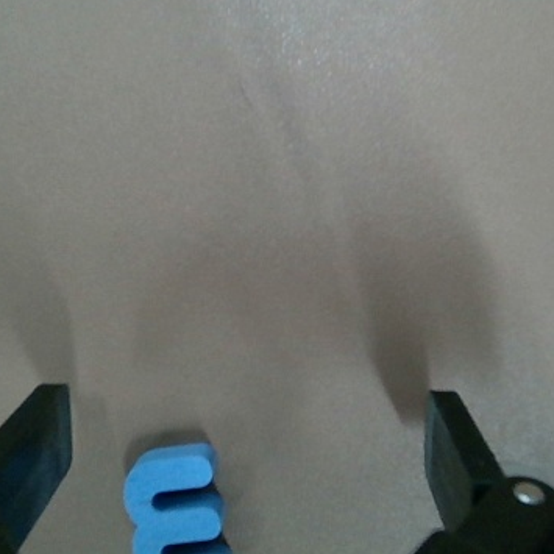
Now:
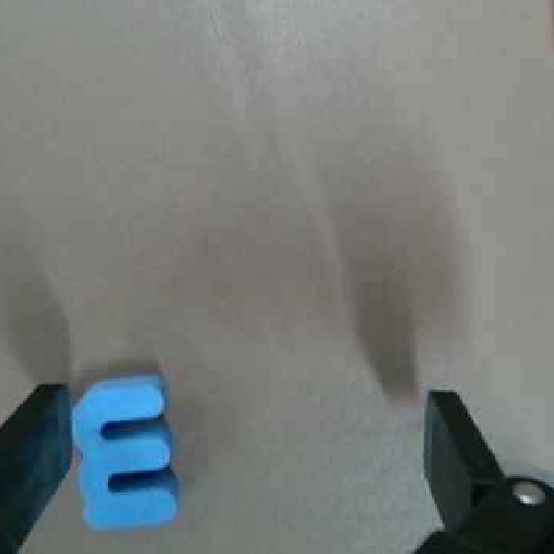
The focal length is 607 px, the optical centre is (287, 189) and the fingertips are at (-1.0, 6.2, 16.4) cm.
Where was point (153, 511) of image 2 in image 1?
out of view
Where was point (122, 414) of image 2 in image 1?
[173, 484]
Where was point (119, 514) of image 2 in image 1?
out of view
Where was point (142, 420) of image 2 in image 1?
[193, 490]
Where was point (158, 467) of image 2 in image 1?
[210, 537]
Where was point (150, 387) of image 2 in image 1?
[199, 456]
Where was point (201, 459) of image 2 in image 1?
[254, 526]
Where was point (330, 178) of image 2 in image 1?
[356, 217]
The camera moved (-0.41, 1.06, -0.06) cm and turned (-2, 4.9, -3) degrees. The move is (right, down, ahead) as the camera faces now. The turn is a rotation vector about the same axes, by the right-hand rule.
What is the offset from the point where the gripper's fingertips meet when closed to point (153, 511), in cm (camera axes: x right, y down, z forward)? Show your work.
Match in image 1: out of view, so can't triangulate
Depth ≈ 15.6 cm
Right of the camera = (x - centre x) · depth / focal length = (153 - 287) · 15.6 / 607 = -3.4 cm
Down from the camera = (y - centre y) · depth / focal length = (511 - 189) · 15.6 / 607 = 8.3 cm
Offset = (right, down, depth) - fingertips = (-3.4, 8.3, 15.6) - (-1.0, 6.2, 16.4) = (-2.4, 2.1, -0.8) cm
Between the fingers? no
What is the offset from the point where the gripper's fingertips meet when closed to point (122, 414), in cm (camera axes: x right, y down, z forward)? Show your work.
Match in image 1: (173, 484)
Lens distortion: small
Corrected for the turn = (173, 484) rotated by (2, -4.9, 3) degrees = (106, 456)
Parallax in y = 456 - 414 = 42 px
Pixels from centre = 456 - 189 = 267 px
Depth = (focal length · move down - pixels from centre · move ahead) / parallax = (607 · 1.06 - 267 · (-0.06)) / 42 = (643.42 - (-16.02)) / 42 = 659.44 / 42 = 15.7 cm
Right of the camera = (x - centre x) · depth / focal length = (122 - 287) · 15.7 / 607 = -4.3 cm
Down from the camera = (y - centre y) · depth / focal length = (414 - 189) · 15.7 / 607 = 5.8 cm
Offset = (right, down, depth) - fingertips = (-4.3, 5.8, 15.7) - (-1.0, 6.2, 16.4) = (-3.3, -0.4, -0.7) cm
Between the fingers? maybe
